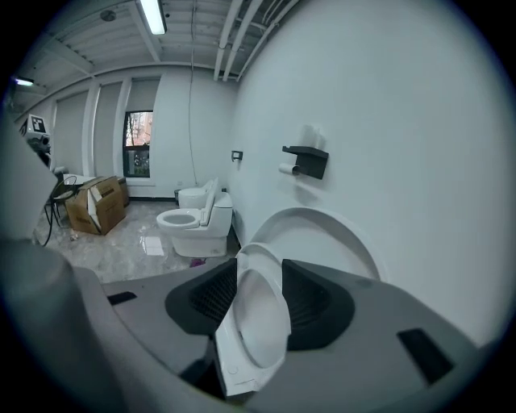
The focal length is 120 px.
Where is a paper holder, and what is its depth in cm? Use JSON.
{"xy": [306, 160], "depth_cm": 48.2}
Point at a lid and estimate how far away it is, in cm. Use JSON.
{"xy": [339, 235], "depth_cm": 17.7}
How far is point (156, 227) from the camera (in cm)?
147.0
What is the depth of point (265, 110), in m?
0.86
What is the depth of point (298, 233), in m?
0.26
